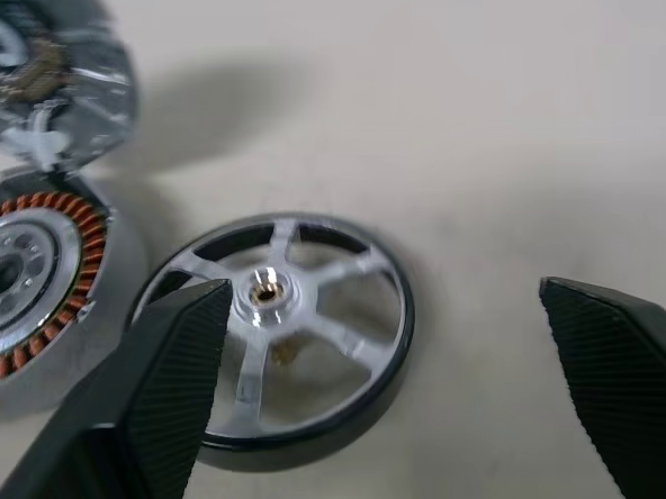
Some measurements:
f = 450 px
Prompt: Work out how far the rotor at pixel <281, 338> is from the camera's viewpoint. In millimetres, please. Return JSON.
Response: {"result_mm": 121}

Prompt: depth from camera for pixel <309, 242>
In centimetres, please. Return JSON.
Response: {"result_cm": 15.2}

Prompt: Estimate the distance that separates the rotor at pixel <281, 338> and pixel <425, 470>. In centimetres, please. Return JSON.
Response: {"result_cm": 4.9}

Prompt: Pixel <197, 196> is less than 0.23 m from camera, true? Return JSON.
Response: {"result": true}

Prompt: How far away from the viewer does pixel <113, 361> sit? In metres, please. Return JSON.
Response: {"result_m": 0.065}

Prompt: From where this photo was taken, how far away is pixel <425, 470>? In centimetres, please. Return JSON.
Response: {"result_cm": 10.8}

